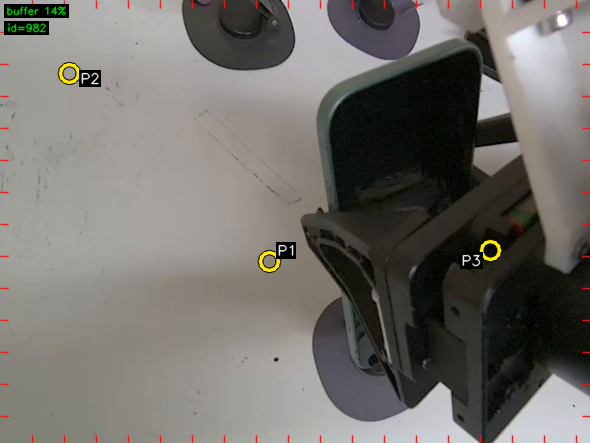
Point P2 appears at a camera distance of 36.1 cm.
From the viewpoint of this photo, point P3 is 11.7 cm away.
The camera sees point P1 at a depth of 32.6 cm.
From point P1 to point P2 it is 17.9 cm.
